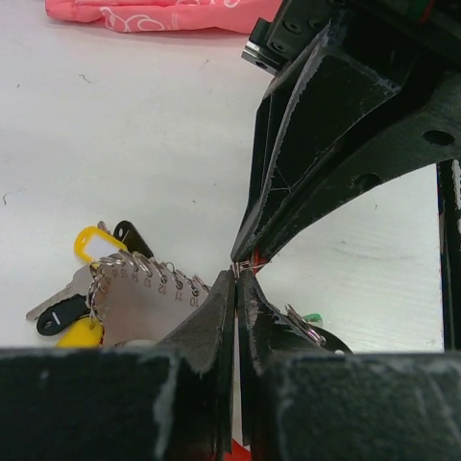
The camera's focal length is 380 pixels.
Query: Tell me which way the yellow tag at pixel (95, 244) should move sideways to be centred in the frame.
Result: Right.
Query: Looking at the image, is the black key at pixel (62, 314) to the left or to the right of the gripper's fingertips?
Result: Left.
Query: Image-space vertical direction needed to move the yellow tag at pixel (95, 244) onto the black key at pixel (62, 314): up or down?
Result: Down.
